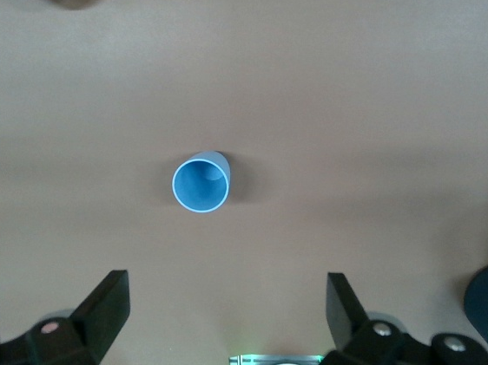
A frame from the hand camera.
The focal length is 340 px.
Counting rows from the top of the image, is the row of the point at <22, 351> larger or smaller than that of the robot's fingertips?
larger
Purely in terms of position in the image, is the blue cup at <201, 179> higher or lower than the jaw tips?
higher
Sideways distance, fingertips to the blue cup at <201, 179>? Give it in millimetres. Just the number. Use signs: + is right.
-69
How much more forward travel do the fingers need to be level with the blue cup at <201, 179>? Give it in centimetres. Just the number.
38.9
